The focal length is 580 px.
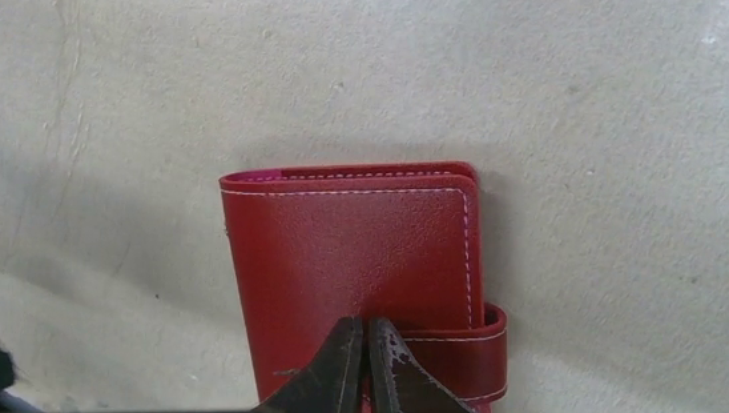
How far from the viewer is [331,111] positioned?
165 millimetres

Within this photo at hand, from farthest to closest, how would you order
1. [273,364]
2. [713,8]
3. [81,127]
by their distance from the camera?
[81,127], [273,364], [713,8]

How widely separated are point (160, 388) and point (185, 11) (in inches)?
5.56

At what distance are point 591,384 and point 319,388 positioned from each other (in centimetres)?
9.9

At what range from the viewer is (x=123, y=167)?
20.0 centimetres

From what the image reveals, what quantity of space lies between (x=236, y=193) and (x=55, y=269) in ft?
0.377

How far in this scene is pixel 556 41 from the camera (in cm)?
13.9

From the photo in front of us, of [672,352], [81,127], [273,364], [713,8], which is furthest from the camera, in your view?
[81,127]

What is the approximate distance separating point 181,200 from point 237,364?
6.2 centimetres

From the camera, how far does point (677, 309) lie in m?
0.145

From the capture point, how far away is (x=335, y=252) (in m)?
0.152

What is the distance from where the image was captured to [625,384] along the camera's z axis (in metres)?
0.155

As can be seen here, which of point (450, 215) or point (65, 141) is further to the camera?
point (65, 141)

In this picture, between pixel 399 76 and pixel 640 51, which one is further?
pixel 399 76

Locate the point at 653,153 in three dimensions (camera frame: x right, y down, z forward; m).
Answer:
(0.069, -0.013, 0.137)

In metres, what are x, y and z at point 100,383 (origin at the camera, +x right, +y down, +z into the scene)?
(-0.110, 0.073, 0.237)

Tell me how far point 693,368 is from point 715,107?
0.067m

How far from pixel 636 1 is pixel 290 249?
103 millimetres

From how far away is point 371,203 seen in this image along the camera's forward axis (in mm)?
145

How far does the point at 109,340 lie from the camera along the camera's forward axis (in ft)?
0.746

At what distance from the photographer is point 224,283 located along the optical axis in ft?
0.647

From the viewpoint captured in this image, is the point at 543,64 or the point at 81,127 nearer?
the point at 543,64

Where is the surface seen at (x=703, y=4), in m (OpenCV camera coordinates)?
(0.074, -0.044, 0.126)
